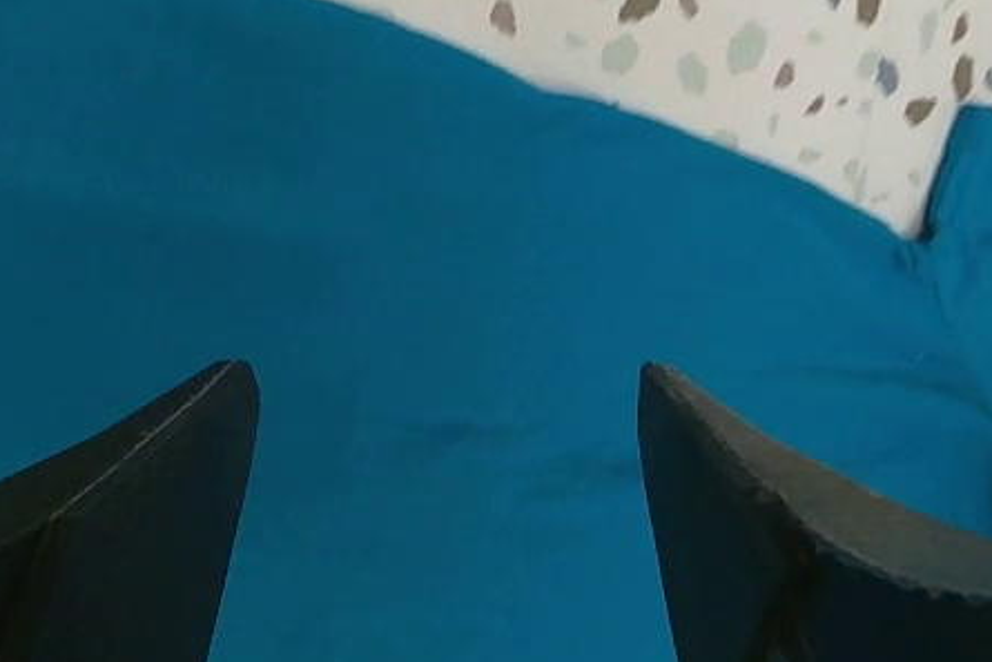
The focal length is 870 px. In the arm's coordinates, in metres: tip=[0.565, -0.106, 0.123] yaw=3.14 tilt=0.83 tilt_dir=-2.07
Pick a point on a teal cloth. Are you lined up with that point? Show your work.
Teal cloth: at (88, 161)
Going straight down, the gripper lands at: (280, 276)
Gap right in the image ~ -0.047 m
Gap up in the image ~ 0.033 m
Image right, in the arm's axes = (cos(yaw), sin(yaw)) = (cos(3.14), sin(3.14)) = (-1.000, 0.002)
Image up, in the arm's axes = (-sin(yaw), cos(yaw)) = (-0.002, -1.000)
Move = gap right * image right + gap up * image up = -0.047 * (-1.000, 0.002) + 0.033 * (-0.002, -1.000) = (0.047, -0.033) m
New position = tip + move = (0.565, -0.106) + (0.047, -0.033) = (0.612, -0.139) m
Length of the move = sqrt(0.047**2 + (-0.033)**2) = 0.057 m
Lined up (within 0.02 m)? 0.057 >= 0.02, so no
